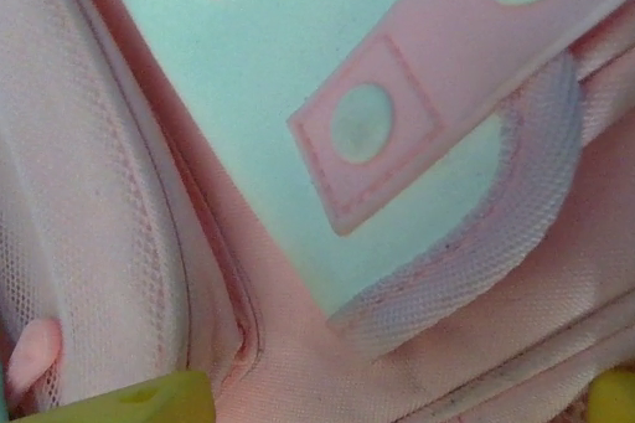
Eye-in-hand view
wrist view, how much up or down to line the jaws with the bag at pixel 479,252? In mm, please.
Up 34 millimetres
